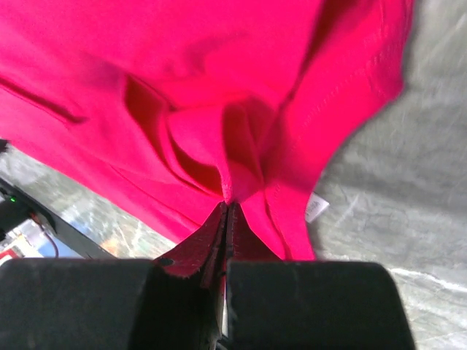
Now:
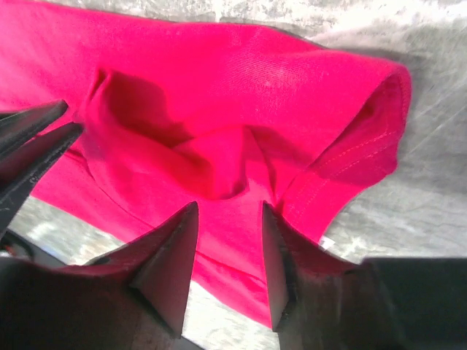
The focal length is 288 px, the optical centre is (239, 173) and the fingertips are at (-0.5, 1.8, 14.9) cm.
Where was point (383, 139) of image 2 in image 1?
[377, 42]
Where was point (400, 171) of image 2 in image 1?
[406, 99]
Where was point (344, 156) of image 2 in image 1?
[329, 75]
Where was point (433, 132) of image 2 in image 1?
[451, 32]
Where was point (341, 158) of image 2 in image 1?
[326, 79]
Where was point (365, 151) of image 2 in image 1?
[355, 63]
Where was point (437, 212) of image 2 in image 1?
[458, 157]
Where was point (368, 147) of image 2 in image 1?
[357, 57]
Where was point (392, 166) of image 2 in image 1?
[394, 86]
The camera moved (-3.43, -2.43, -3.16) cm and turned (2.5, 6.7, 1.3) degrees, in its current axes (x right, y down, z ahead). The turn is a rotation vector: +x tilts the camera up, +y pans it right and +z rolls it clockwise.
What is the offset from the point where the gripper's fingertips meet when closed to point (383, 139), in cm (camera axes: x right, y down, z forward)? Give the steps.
In image 1: (377, 42)
Lens distortion: small
Without the rotation = (377, 42) rotated by (-2.5, -6.7, -1.3) degrees = (333, 60)
Shift in y = 60 − 139 = -79 px
Pixels from centre = 60 − 173 = -113 px
Depth = (focal length × move down − pixels from centre × move ahead) / shift = (288 × (-2.43) − (-113) × (-3.16)) / (-79) = (-699.84 − 357.08) / (-79) = -1056.92 / (-79) = 13.4 cm
Right of the camera = (x − centre x) × depth / focal length = (383 − 239) × 13.4 / 288 = 6.7 cm
Down from the camera = (y − centre y) × depth / focal length = (139 − 173) × 13.4 / 288 = -1.6 cm
Offset = (right, down, depth) − fingertips = (6.7, -1.6, 13.4) − (-0.5, 1.8, 14.9) = (7.2, -3.4, -1.5) cm
Between the fingers? no
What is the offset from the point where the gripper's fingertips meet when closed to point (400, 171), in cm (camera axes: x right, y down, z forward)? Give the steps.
In image 1: (406, 99)
Lens distortion: small
Without the rotation = (406, 99) rotated by (-2.5, -6.7, -1.3) degrees = (361, 113)
Shift in y = 113 − 171 = -58 px
Pixels from centre = 113 − 173 = -60 px
Depth = (focal length × move down − pixels from centre × move ahead) / shift = (288 × (-2.43) − (-60) × (-3.16)) / (-58) = (-699.84 − 189.6) / (-58) = -889.44 / (-58) = 15.3 cm
Right of the camera = (x − centre x) × depth / focal length = (400 − 239) × 15.3 / 288 = 8.6 cm
Down from the camera = (y − centre y) × depth / focal length = (171 − 173) × 15.3 / 288 = -0.1 cm
Offset = (right, down, depth) − fingertips = (8.6, -0.1, 15.3) − (-0.5, 1.8, 14.9) = (9.1, -1.9, 0.4) cm
Between the fingers? no
